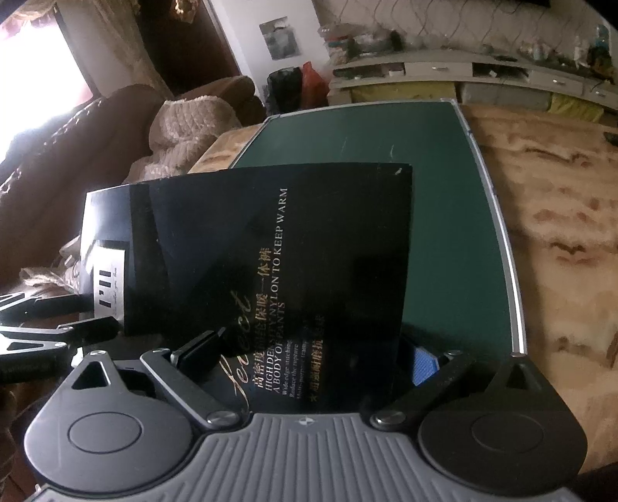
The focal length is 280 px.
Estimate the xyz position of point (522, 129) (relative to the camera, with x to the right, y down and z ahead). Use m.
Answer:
(0.500, -0.319, 0.473)

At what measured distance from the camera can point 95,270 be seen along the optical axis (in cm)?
18.8

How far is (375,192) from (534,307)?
28.9 cm

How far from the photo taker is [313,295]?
120mm

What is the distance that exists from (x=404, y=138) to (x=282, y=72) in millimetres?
1683

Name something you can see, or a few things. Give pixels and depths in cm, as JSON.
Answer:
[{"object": "black sheet", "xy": [277, 250], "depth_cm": 12.6}, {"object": "labelled package", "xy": [107, 227], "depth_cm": 17.7}]

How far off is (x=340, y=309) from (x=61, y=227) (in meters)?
1.391

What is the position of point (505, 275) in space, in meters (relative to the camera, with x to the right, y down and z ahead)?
(0.237, 0.011, 0.285)

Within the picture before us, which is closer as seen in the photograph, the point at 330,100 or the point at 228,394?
the point at 228,394

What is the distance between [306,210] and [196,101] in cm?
144.4

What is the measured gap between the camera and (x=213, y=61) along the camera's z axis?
1.925 metres

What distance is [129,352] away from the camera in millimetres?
156

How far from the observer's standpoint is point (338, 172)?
0.385 feet

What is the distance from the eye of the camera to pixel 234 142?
0.782 meters

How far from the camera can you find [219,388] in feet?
0.430

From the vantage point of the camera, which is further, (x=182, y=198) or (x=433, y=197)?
(x=433, y=197)

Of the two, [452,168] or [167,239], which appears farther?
[452,168]

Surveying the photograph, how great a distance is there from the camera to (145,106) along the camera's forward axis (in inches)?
52.22
